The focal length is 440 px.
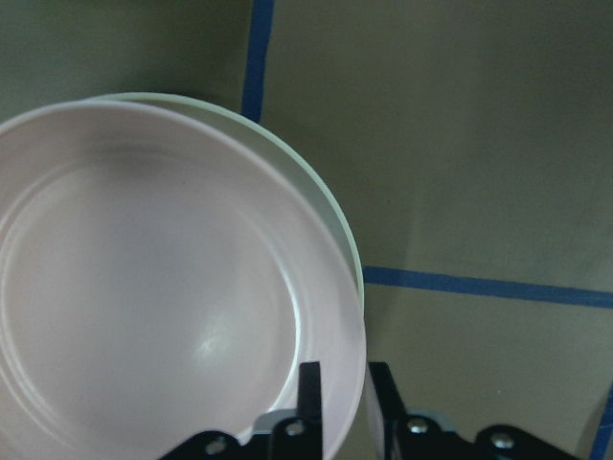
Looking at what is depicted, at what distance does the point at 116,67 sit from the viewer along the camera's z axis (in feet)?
0.71

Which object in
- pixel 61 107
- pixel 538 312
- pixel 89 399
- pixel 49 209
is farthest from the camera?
pixel 538 312

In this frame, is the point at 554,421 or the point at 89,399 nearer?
the point at 89,399

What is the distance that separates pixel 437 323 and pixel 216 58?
18.7 centimetres

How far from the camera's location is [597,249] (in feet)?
0.84

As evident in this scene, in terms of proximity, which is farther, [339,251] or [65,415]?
[65,415]

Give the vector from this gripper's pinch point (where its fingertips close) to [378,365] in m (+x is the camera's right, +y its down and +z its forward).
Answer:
(0.012, -0.011, -0.006)

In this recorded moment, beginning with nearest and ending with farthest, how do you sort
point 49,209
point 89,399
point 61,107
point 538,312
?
point 61,107 → point 49,209 → point 89,399 → point 538,312

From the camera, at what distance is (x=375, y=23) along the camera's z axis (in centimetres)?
22.0

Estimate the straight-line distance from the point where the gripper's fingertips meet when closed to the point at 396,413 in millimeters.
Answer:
40

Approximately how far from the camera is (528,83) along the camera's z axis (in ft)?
0.76

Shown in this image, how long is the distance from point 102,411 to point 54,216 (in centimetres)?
10.9

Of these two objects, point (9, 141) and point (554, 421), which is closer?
point (9, 141)

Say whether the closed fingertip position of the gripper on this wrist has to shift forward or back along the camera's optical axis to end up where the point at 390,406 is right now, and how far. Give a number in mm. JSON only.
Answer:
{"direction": "back", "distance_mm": 34}

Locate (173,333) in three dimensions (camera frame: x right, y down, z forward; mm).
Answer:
(-73, 55, 241)

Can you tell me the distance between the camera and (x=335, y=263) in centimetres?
21.8

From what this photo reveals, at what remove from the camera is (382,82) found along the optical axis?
0.23 metres

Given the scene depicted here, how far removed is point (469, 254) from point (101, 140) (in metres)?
0.20

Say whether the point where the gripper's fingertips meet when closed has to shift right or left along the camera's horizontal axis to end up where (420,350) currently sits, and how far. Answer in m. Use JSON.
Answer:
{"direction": "right", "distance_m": 0.053}

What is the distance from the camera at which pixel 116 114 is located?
0.19 meters

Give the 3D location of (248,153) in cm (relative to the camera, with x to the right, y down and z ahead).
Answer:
(-2.8, -3.6, 20.6)

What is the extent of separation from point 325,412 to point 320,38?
0.608 feet

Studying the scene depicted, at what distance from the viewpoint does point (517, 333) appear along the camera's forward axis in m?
0.26

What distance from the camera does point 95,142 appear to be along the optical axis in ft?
0.66

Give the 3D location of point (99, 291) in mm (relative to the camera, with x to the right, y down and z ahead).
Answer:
(-110, 31, 233)

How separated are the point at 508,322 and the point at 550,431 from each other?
84 millimetres

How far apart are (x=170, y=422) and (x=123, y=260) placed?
0.10m
